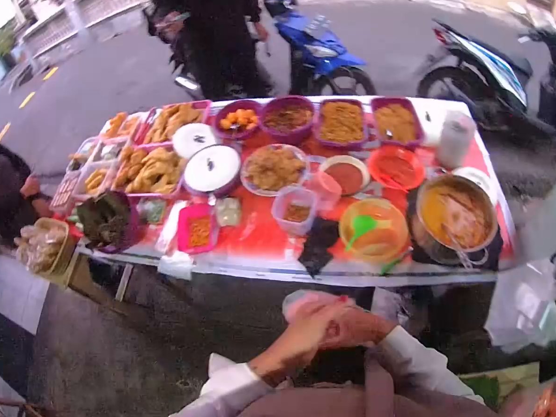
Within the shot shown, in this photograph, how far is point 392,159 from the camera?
3.044ft

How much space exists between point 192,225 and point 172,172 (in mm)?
259

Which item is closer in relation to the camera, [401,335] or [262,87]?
[401,335]

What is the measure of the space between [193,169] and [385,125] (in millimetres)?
713

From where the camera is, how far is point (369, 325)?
1.559 feet

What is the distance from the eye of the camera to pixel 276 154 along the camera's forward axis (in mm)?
909

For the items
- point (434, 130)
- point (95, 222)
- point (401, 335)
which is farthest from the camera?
point (434, 130)

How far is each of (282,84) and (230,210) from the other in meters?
1.123

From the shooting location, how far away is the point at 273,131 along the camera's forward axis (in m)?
1.090

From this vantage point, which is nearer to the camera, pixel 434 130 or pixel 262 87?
pixel 434 130

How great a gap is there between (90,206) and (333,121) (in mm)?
967

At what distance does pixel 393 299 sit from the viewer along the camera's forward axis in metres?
1.287

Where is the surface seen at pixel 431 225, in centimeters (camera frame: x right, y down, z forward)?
(42.5, 4.8, 71.5)

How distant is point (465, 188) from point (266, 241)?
0.633 m

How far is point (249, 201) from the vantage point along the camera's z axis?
0.966 m

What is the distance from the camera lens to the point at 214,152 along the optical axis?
1016mm

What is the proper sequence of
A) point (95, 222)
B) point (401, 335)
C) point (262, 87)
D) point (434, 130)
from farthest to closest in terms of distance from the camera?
point (262, 87)
point (434, 130)
point (95, 222)
point (401, 335)

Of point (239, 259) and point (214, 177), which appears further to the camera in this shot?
point (214, 177)

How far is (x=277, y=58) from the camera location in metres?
1.540

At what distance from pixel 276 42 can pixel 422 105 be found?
2.924 ft

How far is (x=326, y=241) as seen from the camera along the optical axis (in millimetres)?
815

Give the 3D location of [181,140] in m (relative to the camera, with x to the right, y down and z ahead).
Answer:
(-0.384, -0.271, 1.081)

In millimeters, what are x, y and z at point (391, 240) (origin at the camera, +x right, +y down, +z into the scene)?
(335, 95, 800)
